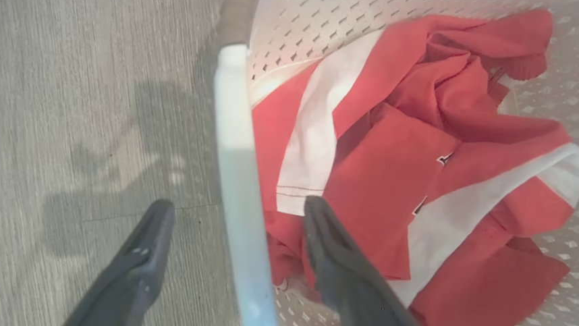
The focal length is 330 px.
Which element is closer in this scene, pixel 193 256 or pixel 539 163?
pixel 539 163

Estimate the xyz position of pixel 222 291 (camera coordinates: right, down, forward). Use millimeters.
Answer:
(-52, 99, 250)

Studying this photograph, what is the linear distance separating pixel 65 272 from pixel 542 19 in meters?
0.369

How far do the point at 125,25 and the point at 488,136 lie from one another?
24.9 centimetres

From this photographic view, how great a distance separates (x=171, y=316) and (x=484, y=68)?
0.952 ft

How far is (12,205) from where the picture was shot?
207 millimetres

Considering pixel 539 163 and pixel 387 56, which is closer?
pixel 539 163

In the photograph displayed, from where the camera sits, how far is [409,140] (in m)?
0.211

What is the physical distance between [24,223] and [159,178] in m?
0.099

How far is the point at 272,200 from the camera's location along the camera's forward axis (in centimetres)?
21.0

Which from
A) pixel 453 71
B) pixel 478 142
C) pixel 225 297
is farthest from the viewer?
pixel 225 297

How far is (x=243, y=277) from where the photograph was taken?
0.089 meters

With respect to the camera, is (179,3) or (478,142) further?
(179,3)

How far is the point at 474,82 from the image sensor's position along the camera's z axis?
0.231 metres

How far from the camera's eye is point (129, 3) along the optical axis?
22.7cm

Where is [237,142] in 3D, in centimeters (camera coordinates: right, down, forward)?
(-1.5, -0.6, 9.2)

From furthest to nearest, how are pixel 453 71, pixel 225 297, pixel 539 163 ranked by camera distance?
1. pixel 225 297
2. pixel 453 71
3. pixel 539 163

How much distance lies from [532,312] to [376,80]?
0.180 meters

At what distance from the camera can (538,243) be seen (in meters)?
0.279

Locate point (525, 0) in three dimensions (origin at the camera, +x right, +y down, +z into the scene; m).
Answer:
(0.145, -0.101, 0.217)

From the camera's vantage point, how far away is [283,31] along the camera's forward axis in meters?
0.178

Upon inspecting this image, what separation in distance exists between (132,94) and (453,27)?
226 mm

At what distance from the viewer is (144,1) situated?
0.753 feet
